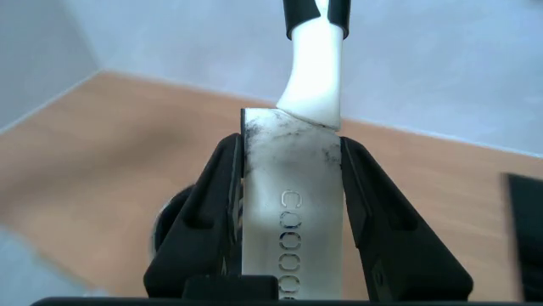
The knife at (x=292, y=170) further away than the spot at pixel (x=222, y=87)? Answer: No
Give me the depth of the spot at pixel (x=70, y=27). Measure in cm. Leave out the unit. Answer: 94
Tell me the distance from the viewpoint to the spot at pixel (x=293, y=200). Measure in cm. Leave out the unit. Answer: 12
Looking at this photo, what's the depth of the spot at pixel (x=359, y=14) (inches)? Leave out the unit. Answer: 22
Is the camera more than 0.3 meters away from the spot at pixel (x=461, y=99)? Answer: Yes
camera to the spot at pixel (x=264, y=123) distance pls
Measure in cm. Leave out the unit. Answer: 12
